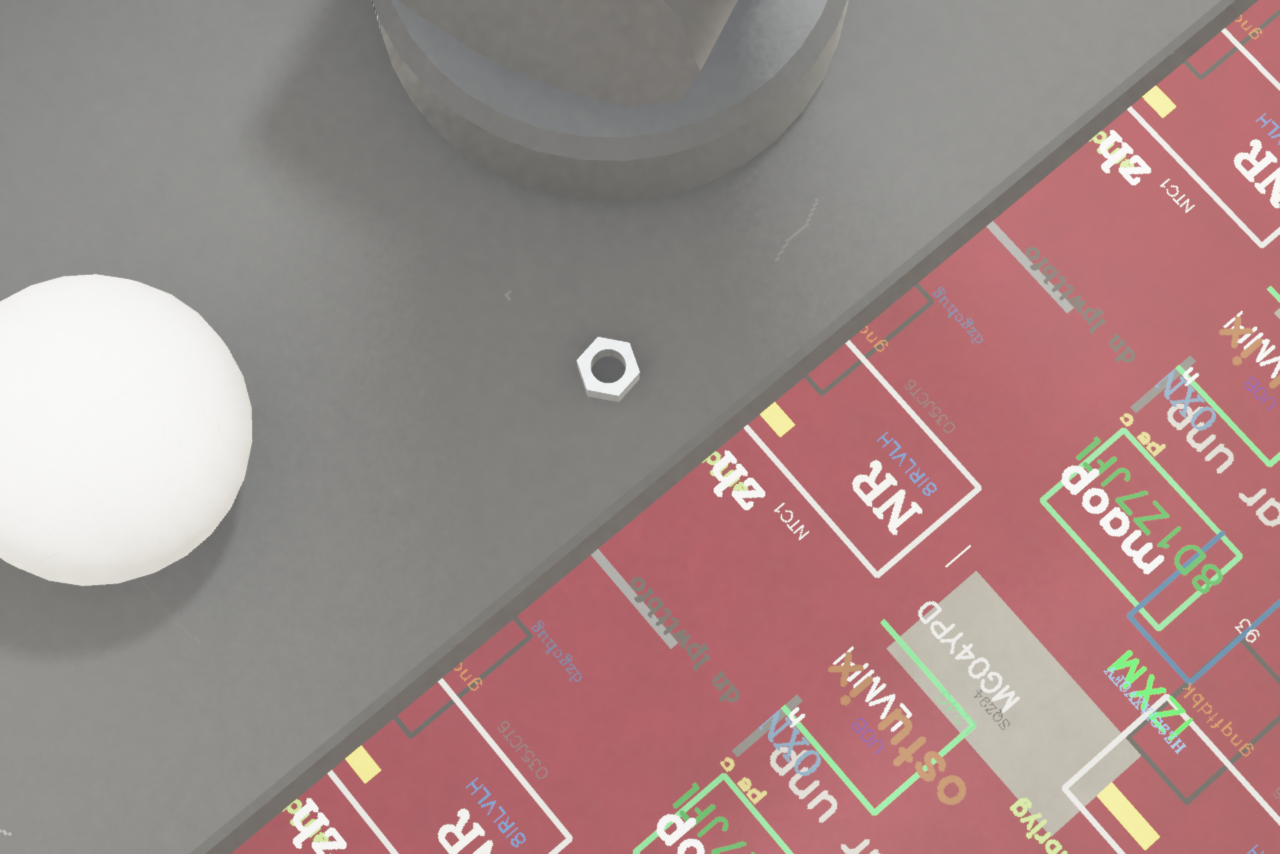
- depth to the nut near column 602, row 351: 45.5 cm.
- estimated depth of the ball near column 113, row 430: 39.1 cm.
- distance between point column 465, row 41 and the ball near column 113, row 430: 11.3 cm.
- depth of point column 157, row 279: 46.4 cm.
- measured depth of point column 1196, row 834: 132.8 cm.
- measured depth of point column 314, row 513: 45.1 cm.
